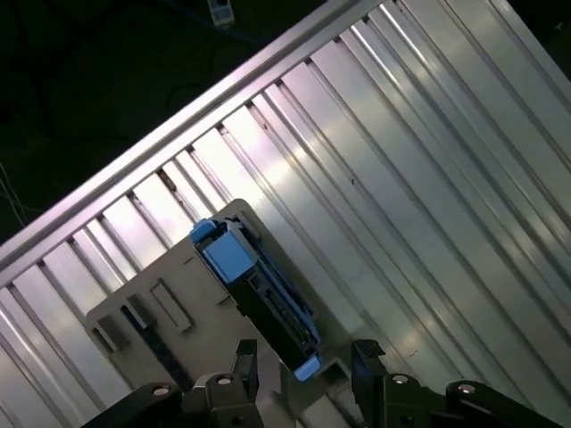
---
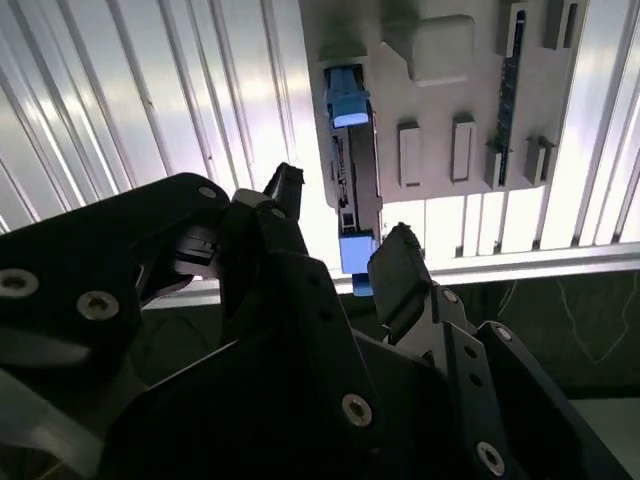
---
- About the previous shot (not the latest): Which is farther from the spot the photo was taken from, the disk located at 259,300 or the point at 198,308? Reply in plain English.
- Between the disk located at 259,300 and the point at 198,308, the greater distance from the camera belongs to the point at 198,308.
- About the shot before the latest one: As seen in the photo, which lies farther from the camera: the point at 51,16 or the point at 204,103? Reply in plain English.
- Of the point at 51,16 and the point at 204,103, the more remote from the camera is the point at 51,16.
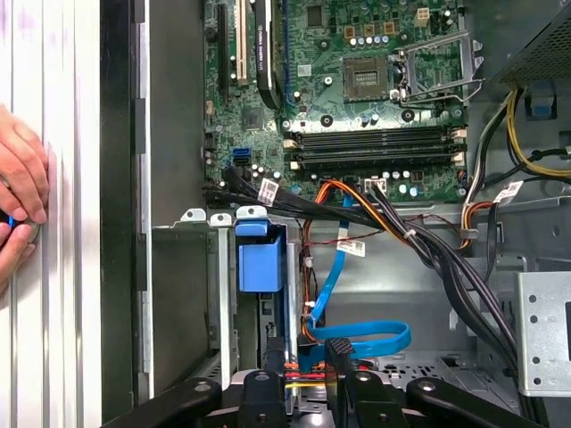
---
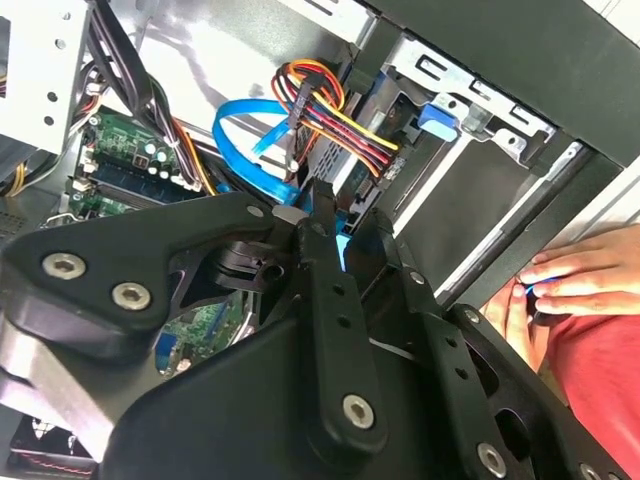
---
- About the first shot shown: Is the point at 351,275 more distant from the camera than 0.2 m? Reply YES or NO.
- YES
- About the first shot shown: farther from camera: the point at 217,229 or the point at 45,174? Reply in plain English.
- When the point at 217,229 and the point at 45,174 are compared by camera distance, the farther is the point at 45,174.
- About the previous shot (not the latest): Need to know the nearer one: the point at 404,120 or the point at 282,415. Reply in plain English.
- In the comparison between the point at 404,120 and the point at 282,415, the closer to the camera is the point at 282,415.
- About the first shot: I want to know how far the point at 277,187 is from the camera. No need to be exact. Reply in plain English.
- In camera coordinates, the point at 277,187 has a depth of 0.38 m.
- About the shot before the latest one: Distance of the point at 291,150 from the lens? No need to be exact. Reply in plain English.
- The point at 291,150 sits 0.34 m from the camera.
